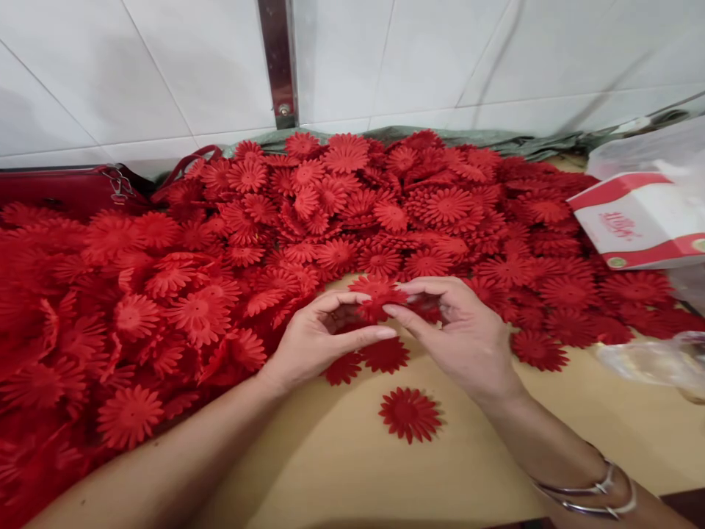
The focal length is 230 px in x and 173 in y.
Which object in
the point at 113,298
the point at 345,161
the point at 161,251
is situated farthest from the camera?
the point at 345,161

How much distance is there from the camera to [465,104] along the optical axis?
44.2cm

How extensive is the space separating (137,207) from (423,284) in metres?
0.414

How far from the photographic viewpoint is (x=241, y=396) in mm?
191

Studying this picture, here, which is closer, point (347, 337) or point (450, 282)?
point (347, 337)

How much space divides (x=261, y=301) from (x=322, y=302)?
0.068 metres

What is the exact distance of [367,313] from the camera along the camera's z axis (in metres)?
0.239

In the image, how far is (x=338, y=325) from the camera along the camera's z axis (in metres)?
0.274

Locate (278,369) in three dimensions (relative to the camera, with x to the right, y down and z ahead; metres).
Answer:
(-0.068, 0.130, 0.204)

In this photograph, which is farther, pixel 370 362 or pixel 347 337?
pixel 370 362

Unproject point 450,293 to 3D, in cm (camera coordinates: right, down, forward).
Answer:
(8.4, 3.4, 22.3)

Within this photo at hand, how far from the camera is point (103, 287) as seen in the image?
0.204m

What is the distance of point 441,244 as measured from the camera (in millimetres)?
328

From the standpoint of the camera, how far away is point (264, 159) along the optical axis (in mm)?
325

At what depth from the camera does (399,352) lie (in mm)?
286

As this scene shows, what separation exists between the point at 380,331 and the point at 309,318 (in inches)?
2.66

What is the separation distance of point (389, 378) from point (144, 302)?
282 mm

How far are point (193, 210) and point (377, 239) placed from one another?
0.290 metres

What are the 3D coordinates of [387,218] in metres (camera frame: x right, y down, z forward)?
(0.041, -0.077, 0.308)

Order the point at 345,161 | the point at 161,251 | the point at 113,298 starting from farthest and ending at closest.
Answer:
1. the point at 345,161
2. the point at 161,251
3. the point at 113,298

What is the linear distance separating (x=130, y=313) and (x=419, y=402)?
32.0cm

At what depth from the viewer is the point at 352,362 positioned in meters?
0.270

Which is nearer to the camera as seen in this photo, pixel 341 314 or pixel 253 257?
pixel 341 314
